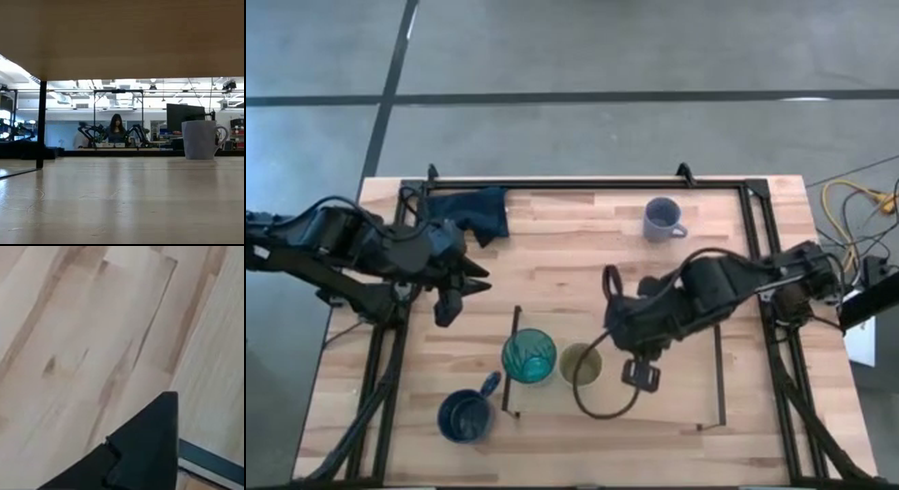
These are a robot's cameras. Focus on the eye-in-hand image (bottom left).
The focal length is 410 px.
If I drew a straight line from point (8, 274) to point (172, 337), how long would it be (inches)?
8.1 inches.

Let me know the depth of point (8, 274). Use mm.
494 millimeters.

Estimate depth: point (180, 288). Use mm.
512 millimeters.

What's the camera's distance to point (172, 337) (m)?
0.485 meters.

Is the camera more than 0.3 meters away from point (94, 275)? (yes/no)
Yes.

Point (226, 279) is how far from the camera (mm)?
348 millimeters.

